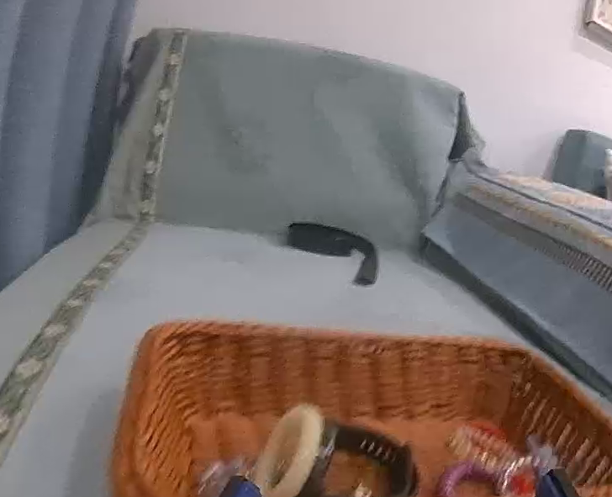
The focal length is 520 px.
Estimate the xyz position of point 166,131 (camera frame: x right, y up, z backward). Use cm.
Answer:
(-31.6, 26.8, -111.4)

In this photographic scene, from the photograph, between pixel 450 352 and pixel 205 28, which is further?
pixel 205 28

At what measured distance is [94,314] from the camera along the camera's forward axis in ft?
1.689

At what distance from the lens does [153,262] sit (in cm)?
75.2

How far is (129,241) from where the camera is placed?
2.881ft

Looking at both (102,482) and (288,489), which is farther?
(102,482)

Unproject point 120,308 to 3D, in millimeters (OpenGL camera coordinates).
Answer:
(-206, -58, -544)

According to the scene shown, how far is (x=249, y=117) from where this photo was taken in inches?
45.02

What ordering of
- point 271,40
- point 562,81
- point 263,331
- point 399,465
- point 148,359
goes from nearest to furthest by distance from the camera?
point 399,465 < point 148,359 < point 263,331 < point 271,40 < point 562,81

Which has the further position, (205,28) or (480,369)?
(205,28)

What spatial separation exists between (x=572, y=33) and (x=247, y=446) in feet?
5.168

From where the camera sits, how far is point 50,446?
287 millimetres

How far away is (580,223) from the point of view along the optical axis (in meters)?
0.735

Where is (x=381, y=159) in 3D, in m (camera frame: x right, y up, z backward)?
(0.169, 0.210, -1.190)

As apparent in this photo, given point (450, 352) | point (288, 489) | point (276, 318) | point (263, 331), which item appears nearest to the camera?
point (288, 489)

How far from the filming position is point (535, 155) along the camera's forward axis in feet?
4.733

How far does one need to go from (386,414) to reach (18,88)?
0.695 m

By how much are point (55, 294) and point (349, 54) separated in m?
0.929

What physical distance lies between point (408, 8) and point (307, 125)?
1.580 feet

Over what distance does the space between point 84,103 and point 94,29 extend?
0.536 ft

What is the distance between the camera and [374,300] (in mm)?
712

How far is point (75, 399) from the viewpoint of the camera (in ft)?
1.138

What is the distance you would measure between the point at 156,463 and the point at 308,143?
1.002 m
